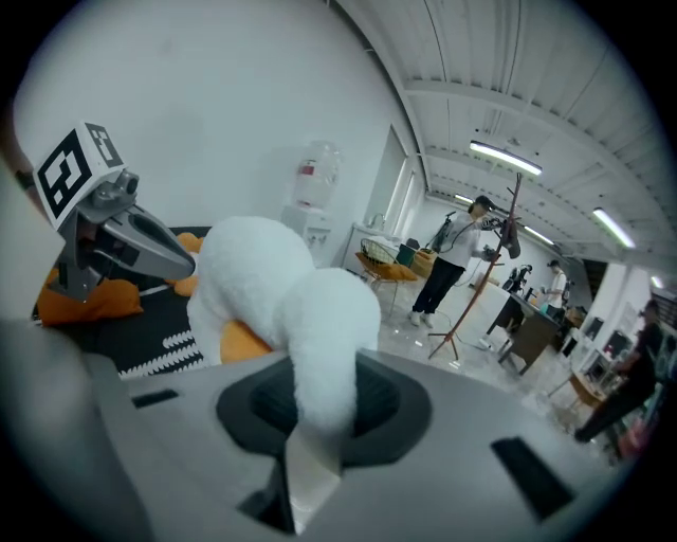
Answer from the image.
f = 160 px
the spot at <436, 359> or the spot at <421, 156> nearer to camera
the spot at <436, 359>
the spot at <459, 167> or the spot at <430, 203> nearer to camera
the spot at <459, 167>
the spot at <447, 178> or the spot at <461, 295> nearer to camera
the spot at <461, 295>
